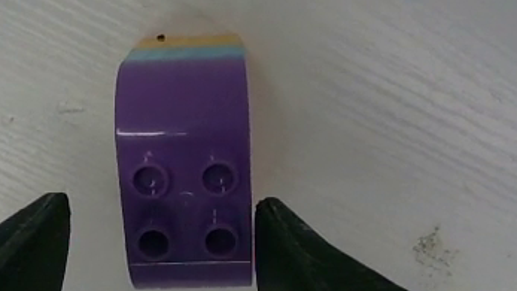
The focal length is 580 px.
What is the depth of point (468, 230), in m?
0.199
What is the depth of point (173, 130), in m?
0.134
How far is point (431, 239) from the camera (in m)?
0.201
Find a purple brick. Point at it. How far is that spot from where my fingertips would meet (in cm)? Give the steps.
Where the fingertips would meet: at (157, 206), depth ≈ 14.9 cm
Purple brick: at (182, 123), depth ≈ 13.4 cm
Ahead = object depth - fingertip depth = 13.4 - 14.9 = -1.5 cm
Right of the fingertips ≈ 0.6 cm
Down from the fingertips ≈ -2.1 cm
Total distance = √(ahead² + right² + down²) = √((-1.5)² + 0.6² + (-2.1)²) = 2.6 cm
